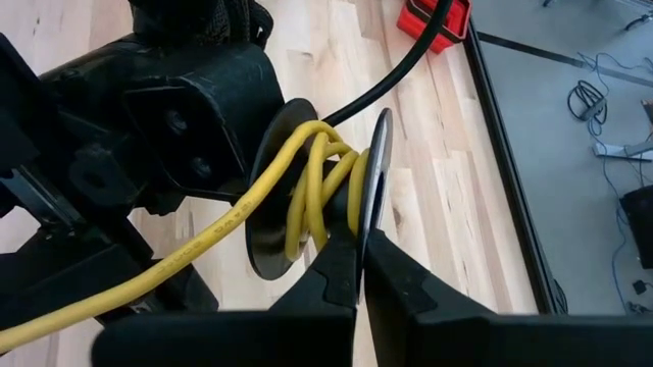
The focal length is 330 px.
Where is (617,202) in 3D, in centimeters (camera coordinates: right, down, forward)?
(181.6, 10.7, 205.3)

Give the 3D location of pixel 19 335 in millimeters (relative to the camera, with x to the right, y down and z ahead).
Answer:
(-83, 41, 89)

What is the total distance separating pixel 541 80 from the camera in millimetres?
2139

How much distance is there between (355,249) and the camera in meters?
0.09

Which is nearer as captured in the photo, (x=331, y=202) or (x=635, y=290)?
(x=331, y=202)

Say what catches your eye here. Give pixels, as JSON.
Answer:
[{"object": "small black spool", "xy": [267, 237]}, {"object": "yellow cord", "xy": [305, 199]}]

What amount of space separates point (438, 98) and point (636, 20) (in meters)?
3.84

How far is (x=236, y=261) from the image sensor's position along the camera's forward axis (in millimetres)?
348

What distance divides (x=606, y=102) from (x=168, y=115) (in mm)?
3123

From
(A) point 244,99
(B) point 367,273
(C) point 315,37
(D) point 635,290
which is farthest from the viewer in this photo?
(D) point 635,290

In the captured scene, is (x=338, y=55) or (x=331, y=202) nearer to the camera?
(x=331, y=202)

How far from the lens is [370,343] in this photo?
1.240ft

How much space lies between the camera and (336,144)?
129 millimetres

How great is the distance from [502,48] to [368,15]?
1940mm

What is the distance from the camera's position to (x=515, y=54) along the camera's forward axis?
83.20 inches

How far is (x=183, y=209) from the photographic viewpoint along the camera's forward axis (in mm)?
343

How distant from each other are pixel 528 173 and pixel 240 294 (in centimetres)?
190.1

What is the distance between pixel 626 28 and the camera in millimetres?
2902
